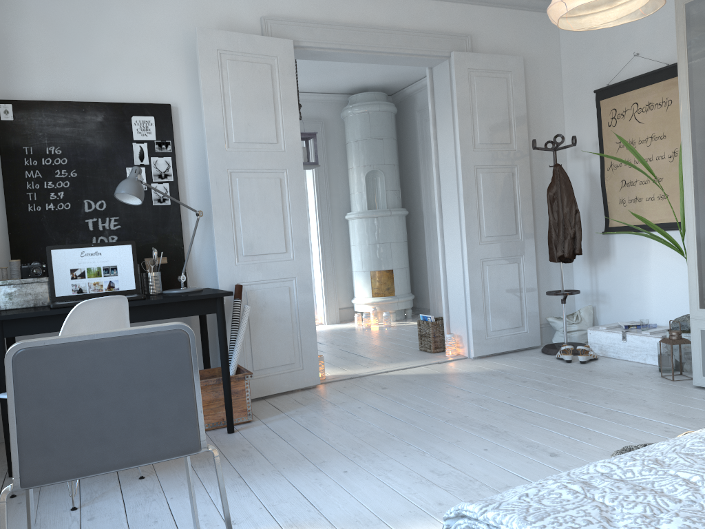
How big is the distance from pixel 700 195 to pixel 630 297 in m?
1.68

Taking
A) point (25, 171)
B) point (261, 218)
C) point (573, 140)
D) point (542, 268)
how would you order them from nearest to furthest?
point (25, 171), point (261, 218), point (573, 140), point (542, 268)

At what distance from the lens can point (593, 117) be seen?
4.88 meters

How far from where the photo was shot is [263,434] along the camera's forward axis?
320 cm

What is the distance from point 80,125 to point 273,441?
2135 millimetres

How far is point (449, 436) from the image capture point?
2946 mm

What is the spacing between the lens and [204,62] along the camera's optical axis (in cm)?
374

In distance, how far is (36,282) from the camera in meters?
3.19

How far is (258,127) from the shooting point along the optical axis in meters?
3.94

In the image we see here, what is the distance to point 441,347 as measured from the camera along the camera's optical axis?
16.9 ft

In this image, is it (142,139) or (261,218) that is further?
(261,218)

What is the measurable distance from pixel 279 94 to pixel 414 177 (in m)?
3.83

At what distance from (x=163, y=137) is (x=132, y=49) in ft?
1.83

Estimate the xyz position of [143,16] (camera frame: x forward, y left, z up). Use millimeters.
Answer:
(3750, 1283, 1589)

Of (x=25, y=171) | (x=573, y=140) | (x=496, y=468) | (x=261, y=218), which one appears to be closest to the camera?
(x=496, y=468)

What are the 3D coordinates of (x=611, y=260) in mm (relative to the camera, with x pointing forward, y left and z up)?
(4846, -2058, 119)

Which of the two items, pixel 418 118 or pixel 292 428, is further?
pixel 418 118

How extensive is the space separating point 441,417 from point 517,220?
85.3 inches

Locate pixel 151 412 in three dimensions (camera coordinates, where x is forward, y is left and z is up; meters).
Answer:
(1.54, 0.51, -0.34)

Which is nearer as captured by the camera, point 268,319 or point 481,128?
point 268,319

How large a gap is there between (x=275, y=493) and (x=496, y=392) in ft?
5.71

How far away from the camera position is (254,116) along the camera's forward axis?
12.9 ft

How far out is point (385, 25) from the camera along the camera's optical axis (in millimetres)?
4443
